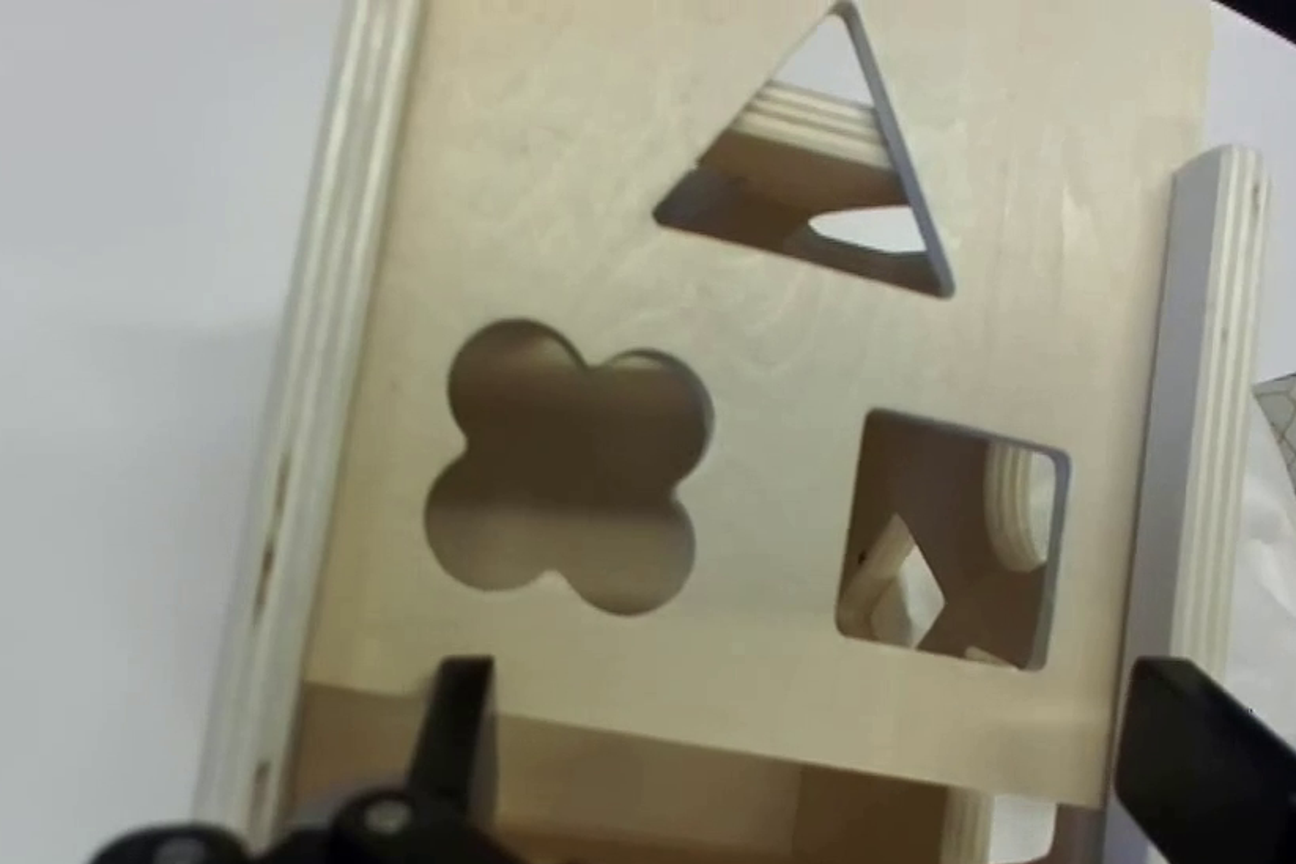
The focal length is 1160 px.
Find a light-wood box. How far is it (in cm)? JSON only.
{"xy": [654, 713], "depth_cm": 16.2}
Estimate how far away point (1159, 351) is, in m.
0.177
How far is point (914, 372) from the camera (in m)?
0.171
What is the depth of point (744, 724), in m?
0.164
